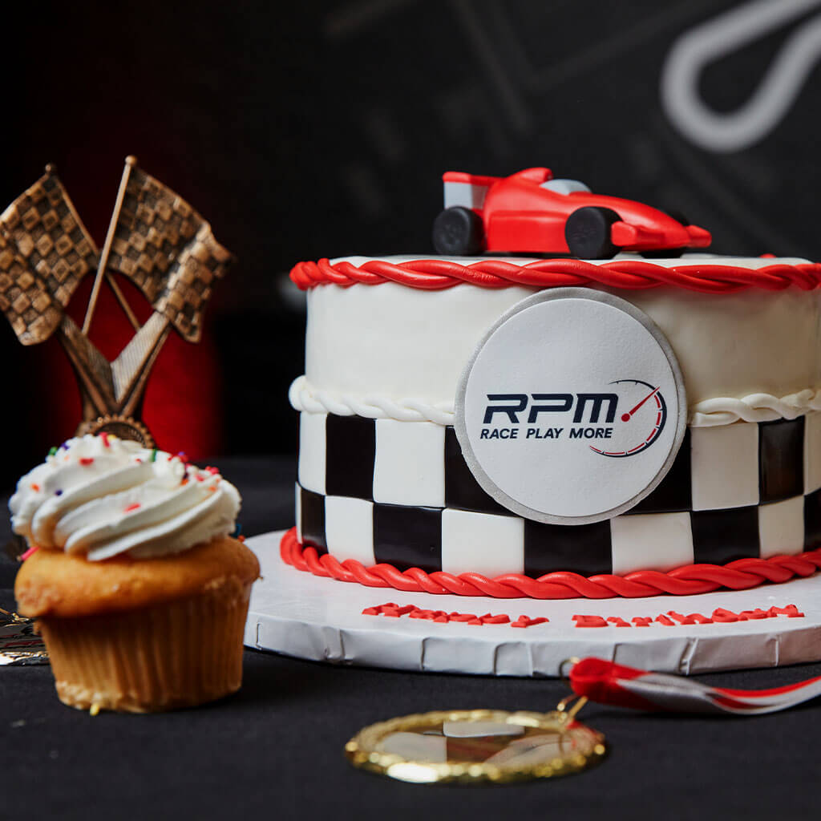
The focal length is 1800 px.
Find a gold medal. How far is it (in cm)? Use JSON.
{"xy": [478, 746], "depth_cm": 49.7}
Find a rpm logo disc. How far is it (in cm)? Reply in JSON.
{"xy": [572, 406], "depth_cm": 60.9}
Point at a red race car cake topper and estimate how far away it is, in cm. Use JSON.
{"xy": [552, 220], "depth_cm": 68.0}
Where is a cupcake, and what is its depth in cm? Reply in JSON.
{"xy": [132, 574], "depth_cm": 52.0}
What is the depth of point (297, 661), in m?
0.596
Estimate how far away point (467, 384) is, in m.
0.614
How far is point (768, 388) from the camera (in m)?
0.641
